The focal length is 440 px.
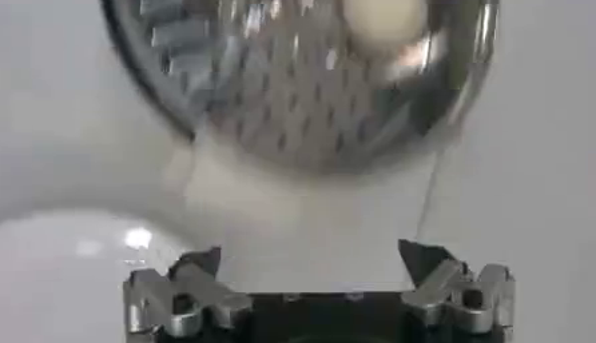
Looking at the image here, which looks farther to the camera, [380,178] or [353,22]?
[380,178]

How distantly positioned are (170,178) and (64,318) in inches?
6.33

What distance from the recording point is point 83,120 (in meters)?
0.41

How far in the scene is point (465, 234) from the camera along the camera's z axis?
1.921 feet

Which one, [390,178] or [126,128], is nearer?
[126,128]

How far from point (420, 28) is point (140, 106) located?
0.907ft

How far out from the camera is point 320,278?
1.718 ft

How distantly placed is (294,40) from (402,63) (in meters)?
0.10

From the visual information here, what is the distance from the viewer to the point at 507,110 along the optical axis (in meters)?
0.62

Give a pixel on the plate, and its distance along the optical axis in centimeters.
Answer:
(10,276), 38.2 centimeters

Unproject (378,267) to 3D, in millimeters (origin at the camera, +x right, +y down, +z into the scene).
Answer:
(102, 121, 558)

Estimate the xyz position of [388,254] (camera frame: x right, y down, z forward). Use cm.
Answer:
(11.5, 10.5, 56.4)

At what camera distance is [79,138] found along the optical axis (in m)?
0.41

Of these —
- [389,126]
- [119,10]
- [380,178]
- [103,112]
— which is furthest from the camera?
[380,178]

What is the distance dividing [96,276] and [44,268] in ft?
0.15

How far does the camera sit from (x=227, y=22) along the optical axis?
322mm

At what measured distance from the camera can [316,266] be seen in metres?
0.52

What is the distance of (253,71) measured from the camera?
33.2cm
